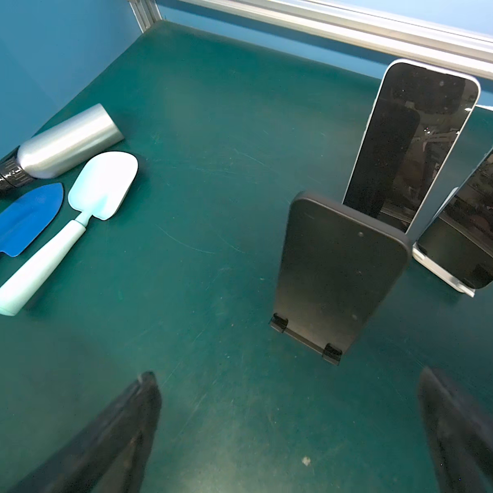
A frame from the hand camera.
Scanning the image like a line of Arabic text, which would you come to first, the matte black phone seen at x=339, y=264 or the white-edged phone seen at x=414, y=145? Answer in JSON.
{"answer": "the white-edged phone"}

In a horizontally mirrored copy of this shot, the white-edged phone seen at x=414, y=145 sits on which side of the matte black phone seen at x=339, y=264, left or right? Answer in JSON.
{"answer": "left"}

